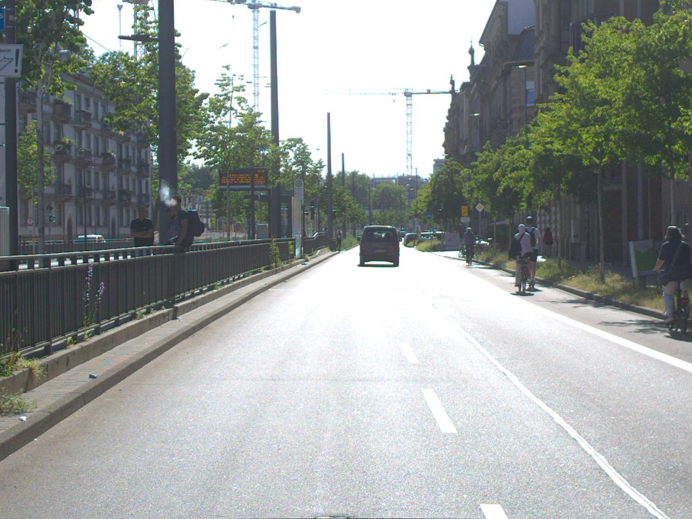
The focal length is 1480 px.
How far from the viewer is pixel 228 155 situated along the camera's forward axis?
41845mm

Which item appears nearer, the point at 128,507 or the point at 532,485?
the point at 128,507

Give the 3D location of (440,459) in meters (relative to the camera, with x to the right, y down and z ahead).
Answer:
(0.65, 1.38, 10.23)

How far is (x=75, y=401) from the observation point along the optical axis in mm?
12332

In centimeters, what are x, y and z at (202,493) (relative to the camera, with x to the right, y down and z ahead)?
(-85, 137, 876)

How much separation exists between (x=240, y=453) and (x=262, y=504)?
2.00 meters

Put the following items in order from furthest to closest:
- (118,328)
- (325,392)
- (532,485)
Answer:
(118,328) → (325,392) → (532,485)

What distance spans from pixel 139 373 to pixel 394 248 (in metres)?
50.5

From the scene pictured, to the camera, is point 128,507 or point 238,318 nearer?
point 128,507

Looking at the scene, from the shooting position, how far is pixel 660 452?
10746 millimetres

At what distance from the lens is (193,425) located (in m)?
11.8

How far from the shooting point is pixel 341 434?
37.2 ft

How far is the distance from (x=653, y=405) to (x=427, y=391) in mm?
2221

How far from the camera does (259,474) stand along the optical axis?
958cm

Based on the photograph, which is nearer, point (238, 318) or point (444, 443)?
point (444, 443)

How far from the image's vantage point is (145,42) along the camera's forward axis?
26.7m

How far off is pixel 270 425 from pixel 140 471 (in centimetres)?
230

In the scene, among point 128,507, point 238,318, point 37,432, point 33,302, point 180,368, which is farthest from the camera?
point 238,318

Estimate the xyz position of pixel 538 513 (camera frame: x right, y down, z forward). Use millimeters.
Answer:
(1081, 1419, 8335)

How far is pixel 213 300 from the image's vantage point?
27188mm

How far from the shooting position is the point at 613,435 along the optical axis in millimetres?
11508

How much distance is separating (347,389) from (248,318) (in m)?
11.0

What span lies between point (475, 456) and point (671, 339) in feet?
40.8
